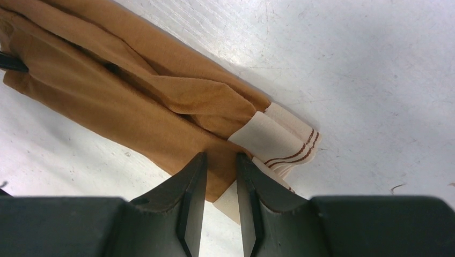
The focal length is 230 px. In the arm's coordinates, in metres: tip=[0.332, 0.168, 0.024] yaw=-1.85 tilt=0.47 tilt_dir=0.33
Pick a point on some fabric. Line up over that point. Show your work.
Fabric: at (114, 75)
Where the gripper would land: (221, 156)
Error right in the picture: about -0.071 m
Error up in the picture: about 0.047 m
Picture right, in the arm's axes = (cos(yaw), sin(yaw)) = (cos(-1.85), sin(-1.85)) = (-0.276, -0.961)
Picture up, in the arm's axes = (-sin(yaw), cos(yaw)) = (0.961, -0.276)
Move = error right * picture right + error up * picture up = -0.071 * (-0.276, -0.961) + 0.047 * (0.961, -0.276) = (0.065, 0.055) m
Goal = tip + move = (0.332, 0.168) + (0.065, 0.055) = (0.397, 0.223) m
Distance to move = sqrt(0.065^2 + 0.055^2) = 0.085 m
Lined up to begin with (within 0.02 m)? 0.085 >= 0.02, so no
